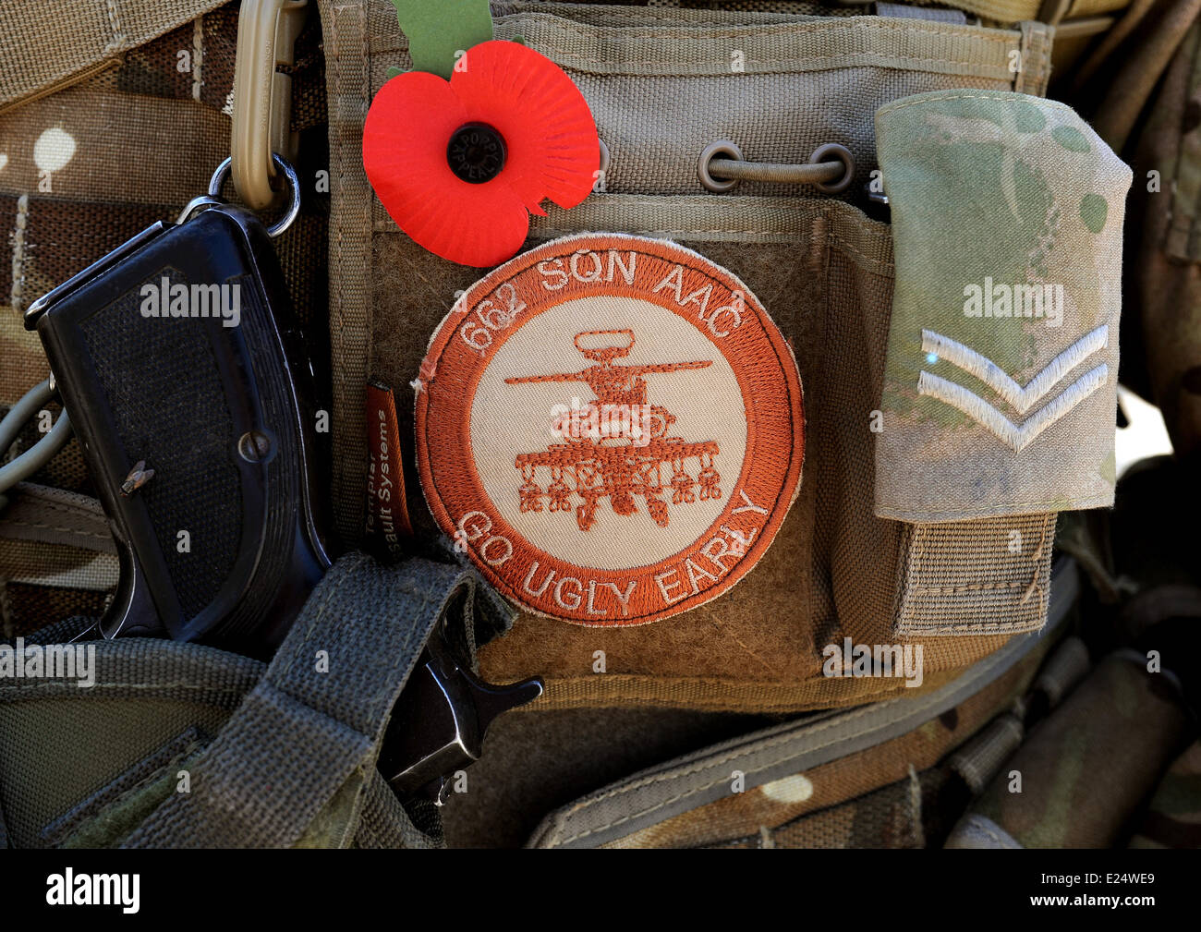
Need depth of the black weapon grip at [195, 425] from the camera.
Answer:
The depth is 28.2 centimetres.
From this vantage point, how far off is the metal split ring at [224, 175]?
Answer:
About 30.4 centimetres from the camera.
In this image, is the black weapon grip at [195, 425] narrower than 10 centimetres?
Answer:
yes
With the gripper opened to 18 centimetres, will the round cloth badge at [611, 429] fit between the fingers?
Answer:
yes
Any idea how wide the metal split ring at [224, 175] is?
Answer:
I'd put it at 2.7 centimetres.
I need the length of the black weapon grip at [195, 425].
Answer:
Somewhere around 9.9 centimetres.
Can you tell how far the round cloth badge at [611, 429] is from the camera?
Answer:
Around 29.5 centimetres.
